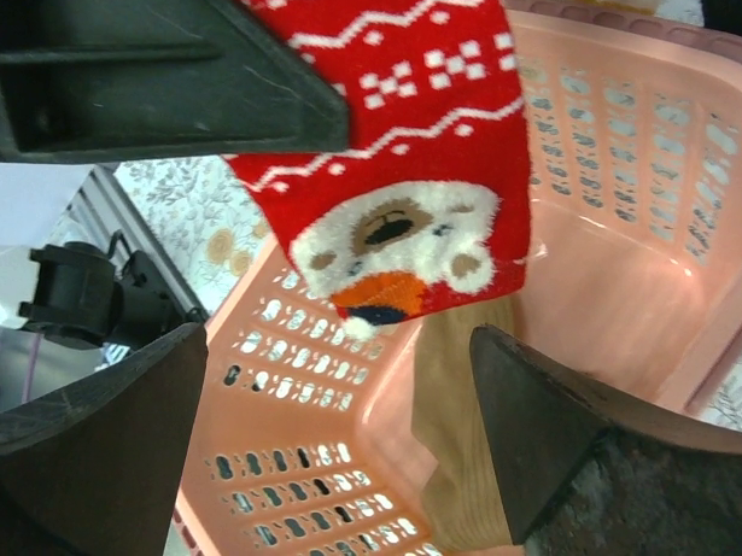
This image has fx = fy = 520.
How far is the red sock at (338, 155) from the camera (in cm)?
13.7
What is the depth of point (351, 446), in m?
0.386
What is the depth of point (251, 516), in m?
0.267
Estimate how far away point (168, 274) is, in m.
0.575
